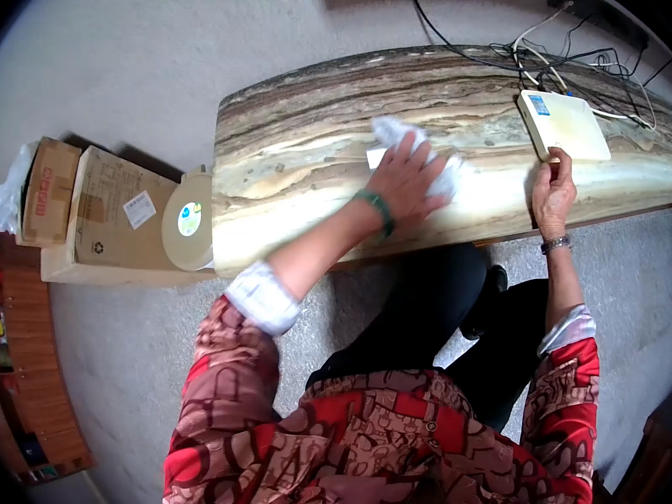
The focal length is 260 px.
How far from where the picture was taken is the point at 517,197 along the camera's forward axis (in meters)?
0.32

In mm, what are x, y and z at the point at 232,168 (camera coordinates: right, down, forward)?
(-190, -153, 429)

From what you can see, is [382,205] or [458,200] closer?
[382,205]

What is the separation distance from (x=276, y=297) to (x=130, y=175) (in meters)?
0.61

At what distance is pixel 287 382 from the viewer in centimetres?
82.8

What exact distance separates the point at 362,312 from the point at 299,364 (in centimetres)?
28.4

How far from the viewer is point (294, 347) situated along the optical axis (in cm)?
83.0

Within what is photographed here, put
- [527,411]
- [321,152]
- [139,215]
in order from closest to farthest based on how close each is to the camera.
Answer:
[527,411] → [321,152] → [139,215]

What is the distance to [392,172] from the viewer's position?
0.31 metres

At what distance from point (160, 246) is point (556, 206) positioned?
0.89 meters

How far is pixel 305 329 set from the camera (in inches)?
32.31

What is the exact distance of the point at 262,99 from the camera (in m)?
0.43

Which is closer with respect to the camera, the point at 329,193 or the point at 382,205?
the point at 382,205

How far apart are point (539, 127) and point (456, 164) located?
0.18 meters

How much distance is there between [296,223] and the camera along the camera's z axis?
0.38 meters

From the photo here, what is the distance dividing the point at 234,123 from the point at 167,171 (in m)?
0.35

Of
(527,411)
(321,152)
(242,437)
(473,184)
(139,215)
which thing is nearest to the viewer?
(242,437)

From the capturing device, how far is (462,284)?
37.2 centimetres

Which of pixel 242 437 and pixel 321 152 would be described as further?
pixel 321 152

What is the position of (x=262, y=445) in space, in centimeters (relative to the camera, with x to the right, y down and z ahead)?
(-5.2, 13.6, 14.0)

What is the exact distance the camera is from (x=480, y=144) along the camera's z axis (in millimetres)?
337

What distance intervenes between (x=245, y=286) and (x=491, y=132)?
0.42m

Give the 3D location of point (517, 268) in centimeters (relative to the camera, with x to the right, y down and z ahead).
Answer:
(58.1, 5.2, 68.4)
